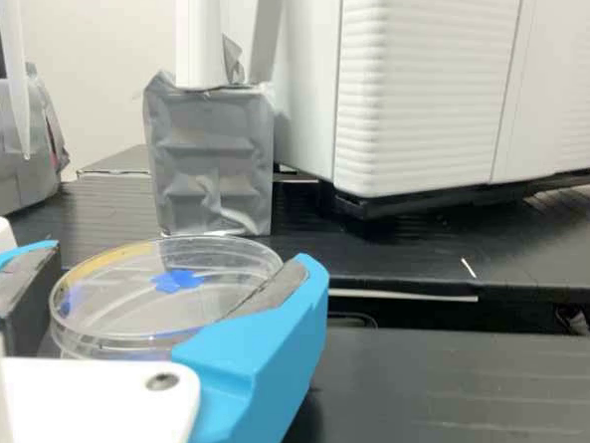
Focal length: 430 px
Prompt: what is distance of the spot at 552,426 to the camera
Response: 15.6 cm

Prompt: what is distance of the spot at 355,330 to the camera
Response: 21.2 cm

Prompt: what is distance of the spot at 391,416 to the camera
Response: 16.0 cm

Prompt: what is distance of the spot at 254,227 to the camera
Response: 34.6 cm

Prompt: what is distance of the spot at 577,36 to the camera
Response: 35.1 cm

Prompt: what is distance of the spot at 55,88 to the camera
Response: 86.5 cm

